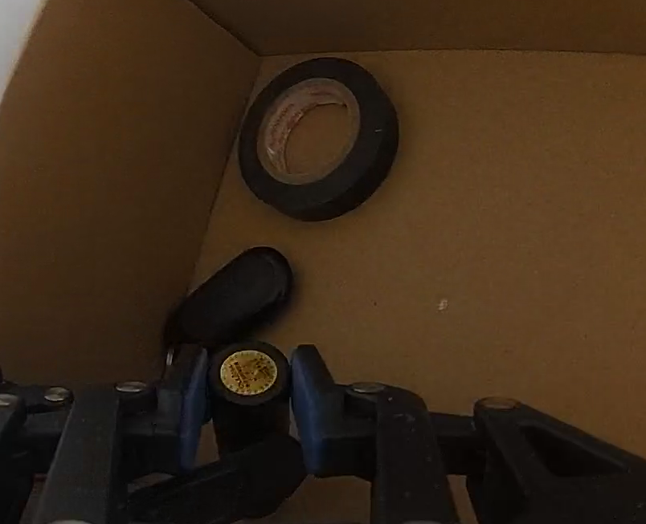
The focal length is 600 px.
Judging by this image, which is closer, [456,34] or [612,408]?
[612,408]

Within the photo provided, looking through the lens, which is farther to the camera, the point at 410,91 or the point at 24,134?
the point at 410,91

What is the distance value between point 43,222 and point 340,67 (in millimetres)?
130

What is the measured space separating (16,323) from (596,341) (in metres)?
0.20

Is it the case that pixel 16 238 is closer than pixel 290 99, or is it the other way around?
pixel 16 238

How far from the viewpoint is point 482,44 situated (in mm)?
216

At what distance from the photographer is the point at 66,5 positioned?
7.12 inches

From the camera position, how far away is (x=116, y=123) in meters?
0.21

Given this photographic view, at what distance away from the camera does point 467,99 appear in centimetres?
22.2

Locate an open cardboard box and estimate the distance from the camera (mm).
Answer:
[93,146], 203 mm

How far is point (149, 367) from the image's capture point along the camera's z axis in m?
0.25

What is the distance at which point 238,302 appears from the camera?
9.23 inches

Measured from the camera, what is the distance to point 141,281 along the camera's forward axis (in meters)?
0.24

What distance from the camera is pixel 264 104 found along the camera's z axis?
247 mm

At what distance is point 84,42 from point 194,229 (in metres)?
0.10

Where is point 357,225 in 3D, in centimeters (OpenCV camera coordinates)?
(1.3, -1.4, 23.3)

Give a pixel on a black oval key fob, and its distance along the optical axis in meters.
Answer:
(234, 294), 0.236 meters

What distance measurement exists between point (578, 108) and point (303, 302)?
0.421 feet

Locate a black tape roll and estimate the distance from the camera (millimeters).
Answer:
(316, 138), 238 millimeters

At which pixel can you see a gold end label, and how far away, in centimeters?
[247,372], 13.1 centimeters

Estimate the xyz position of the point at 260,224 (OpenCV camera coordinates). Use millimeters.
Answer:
(-26, -16, 253)
